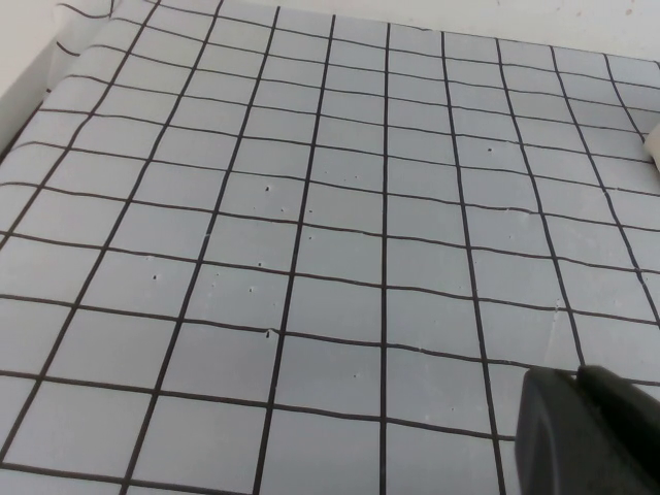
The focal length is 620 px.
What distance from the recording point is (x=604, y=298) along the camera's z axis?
342mm

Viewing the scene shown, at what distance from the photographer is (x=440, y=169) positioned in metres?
0.415

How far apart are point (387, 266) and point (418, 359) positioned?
0.205 feet

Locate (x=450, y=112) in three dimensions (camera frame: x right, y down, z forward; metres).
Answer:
(0.093, -0.107, 0.469)

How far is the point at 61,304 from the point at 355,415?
0.148 meters

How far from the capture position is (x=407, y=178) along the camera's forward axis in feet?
1.322

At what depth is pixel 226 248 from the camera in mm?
337

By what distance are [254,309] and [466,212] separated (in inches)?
6.04

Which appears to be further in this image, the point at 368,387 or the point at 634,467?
the point at 368,387

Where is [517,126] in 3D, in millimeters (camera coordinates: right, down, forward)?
(142, -97, 466)

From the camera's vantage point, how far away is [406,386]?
0.285m

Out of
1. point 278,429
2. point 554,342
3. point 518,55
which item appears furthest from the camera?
point 518,55

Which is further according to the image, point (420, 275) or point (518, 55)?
point (518, 55)

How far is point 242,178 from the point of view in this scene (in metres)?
0.383

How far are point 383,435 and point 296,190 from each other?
0.169 m

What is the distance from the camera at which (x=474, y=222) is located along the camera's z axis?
14.88 inches

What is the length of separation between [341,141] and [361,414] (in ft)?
0.696

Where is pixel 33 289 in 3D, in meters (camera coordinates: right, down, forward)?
(-0.140, 0.016, 0.301)

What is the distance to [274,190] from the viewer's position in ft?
1.241

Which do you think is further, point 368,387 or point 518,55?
point 518,55

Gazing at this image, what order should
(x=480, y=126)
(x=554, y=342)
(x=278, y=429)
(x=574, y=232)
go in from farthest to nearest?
(x=480, y=126) > (x=574, y=232) > (x=554, y=342) > (x=278, y=429)

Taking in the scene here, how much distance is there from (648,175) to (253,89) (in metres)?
0.287

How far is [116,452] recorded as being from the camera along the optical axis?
24.7cm
